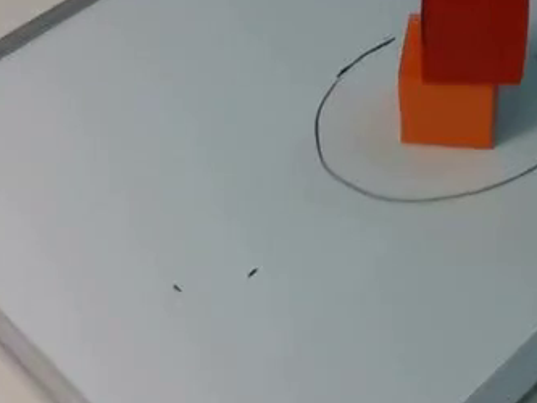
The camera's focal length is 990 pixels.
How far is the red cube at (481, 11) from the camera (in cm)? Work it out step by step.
Real size ≈ 4.9 cm
Edge pixels: (421, 11), (528, 11)
Size in the image = 528 − 421 = 107 px
Depth = focal length × real size / size in the image = 990 × 4.9 / 107 = 45.3 cm
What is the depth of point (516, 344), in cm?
45.5
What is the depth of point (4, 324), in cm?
48.4
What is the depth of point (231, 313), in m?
0.47
